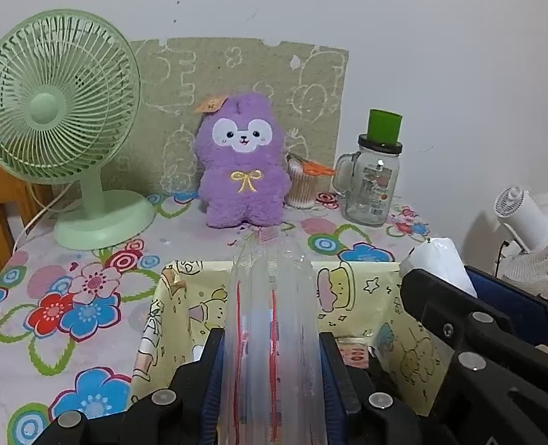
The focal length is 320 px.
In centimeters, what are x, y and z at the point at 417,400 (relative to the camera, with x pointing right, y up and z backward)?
(10.7, -12.8, -18.9)

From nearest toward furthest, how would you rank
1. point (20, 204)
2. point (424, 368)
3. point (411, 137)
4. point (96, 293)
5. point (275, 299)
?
point (275, 299), point (424, 368), point (96, 293), point (20, 204), point (411, 137)

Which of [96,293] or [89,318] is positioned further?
[96,293]

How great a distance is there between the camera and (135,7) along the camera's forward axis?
40.4cm

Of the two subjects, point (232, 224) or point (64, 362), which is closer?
point (64, 362)

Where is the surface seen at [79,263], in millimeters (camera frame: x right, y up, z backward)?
(-258, -48, -362)

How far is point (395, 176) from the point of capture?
479 millimetres

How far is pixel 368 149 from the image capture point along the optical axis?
46.8 centimetres

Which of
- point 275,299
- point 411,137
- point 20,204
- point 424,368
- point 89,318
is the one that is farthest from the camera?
point 411,137

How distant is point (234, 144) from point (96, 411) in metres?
0.383

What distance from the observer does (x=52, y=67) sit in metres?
0.247

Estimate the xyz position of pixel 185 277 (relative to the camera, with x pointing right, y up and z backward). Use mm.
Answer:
(-65, -39, -223)

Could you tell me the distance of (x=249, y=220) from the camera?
1.563ft

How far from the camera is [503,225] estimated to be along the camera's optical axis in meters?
0.600

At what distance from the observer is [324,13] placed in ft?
1.530

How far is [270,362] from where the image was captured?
0.096m

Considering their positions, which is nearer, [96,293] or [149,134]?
[96,293]

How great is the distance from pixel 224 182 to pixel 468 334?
408 millimetres

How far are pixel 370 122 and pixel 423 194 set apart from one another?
306 millimetres

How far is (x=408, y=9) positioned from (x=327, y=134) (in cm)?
31.6

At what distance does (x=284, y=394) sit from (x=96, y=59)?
1.149 ft

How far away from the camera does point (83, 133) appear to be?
30.0cm

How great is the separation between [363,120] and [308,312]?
0.541m
